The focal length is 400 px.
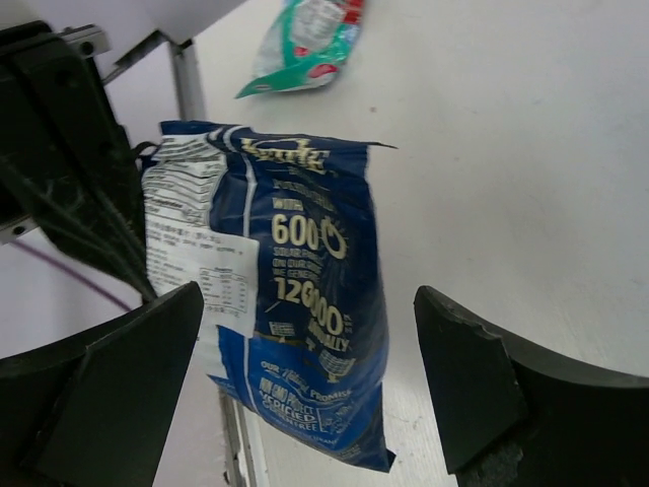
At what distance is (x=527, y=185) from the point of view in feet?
1.099

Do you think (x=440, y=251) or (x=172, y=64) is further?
(x=172, y=64)

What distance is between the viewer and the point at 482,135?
361 millimetres

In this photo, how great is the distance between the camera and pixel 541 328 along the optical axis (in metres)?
0.310

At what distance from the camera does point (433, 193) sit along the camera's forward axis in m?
0.370

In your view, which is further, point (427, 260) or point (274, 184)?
point (427, 260)

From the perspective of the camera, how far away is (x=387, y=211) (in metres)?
0.387

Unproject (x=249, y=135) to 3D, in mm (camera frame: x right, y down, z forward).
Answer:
(-31, -47, 164)

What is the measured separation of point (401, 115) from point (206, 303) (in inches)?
11.90

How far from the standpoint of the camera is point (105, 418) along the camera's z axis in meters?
0.085

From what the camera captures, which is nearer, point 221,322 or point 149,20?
point 221,322

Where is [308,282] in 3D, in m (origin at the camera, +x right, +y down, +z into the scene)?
(-0.006, 0.013, 0.161)

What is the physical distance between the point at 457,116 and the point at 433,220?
0.340 ft

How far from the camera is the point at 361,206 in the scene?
154 millimetres

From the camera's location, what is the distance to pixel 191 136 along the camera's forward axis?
176 millimetres

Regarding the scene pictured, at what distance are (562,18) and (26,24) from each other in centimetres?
40.0

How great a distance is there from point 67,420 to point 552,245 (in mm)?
339

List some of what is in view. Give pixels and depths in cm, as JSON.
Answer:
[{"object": "teal packet", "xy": [304, 43], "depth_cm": 42.3}]
